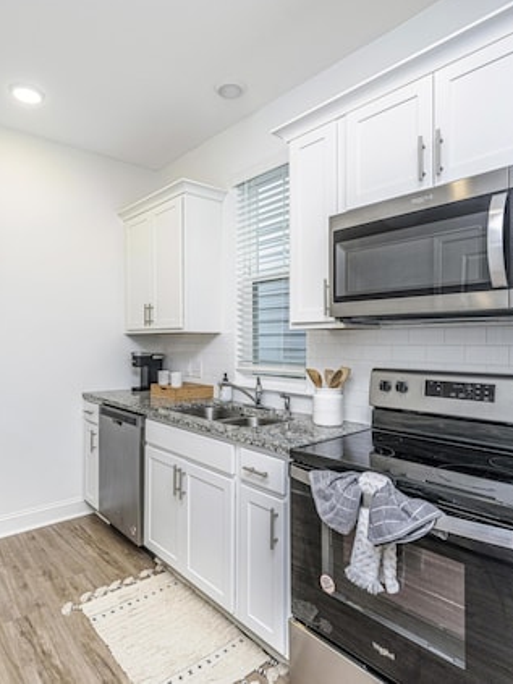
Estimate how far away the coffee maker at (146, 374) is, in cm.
360.9
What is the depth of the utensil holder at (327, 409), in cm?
218.0
